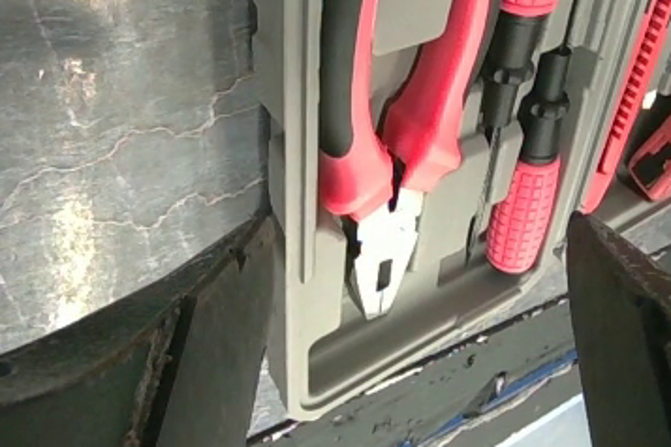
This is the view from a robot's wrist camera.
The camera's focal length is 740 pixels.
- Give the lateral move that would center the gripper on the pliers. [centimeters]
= left by 1.2
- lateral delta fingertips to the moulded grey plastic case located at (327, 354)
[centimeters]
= left by 3.2
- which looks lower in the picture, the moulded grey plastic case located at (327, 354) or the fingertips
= the moulded grey plastic case located at (327, 354)
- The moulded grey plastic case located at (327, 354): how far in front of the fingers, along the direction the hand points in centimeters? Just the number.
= 2.5
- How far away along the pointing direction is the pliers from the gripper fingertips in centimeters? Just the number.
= 3.6
